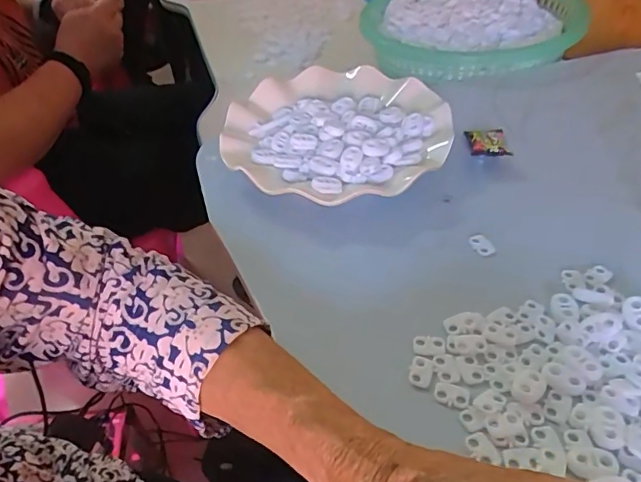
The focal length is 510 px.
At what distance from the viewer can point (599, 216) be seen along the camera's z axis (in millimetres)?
371

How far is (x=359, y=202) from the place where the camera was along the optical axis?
1.211 feet

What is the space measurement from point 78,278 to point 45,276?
18 millimetres

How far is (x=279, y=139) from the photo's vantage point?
0.428 meters

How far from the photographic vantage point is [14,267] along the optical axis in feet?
0.815

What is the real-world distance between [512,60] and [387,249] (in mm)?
280

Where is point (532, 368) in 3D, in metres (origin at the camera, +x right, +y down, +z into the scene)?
(0.116, 0.070, 0.282)

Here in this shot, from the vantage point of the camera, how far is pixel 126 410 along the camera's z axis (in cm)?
86.4

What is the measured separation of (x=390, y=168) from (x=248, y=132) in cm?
13.1

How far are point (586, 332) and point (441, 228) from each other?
11.8 centimetres

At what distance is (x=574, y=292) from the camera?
31.9 cm

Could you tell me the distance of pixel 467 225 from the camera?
37.8 centimetres

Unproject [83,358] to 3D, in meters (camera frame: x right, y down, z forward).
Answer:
(-0.142, 0.070, 0.297)

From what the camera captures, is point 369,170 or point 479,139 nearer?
point 369,170

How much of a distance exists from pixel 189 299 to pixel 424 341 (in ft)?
0.452

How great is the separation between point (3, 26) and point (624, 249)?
88.9 centimetres

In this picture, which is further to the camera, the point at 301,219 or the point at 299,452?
the point at 301,219

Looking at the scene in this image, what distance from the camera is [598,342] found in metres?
0.290

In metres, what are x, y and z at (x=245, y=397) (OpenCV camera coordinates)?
(-0.036, 0.075, 0.242)

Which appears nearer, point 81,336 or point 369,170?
point 81,336

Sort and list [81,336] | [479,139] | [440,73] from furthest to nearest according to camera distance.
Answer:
[440,73]
[479,139]
[81,336]

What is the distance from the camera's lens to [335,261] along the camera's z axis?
36.5cm

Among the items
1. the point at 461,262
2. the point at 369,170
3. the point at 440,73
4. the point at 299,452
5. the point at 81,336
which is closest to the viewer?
the point at 299,452
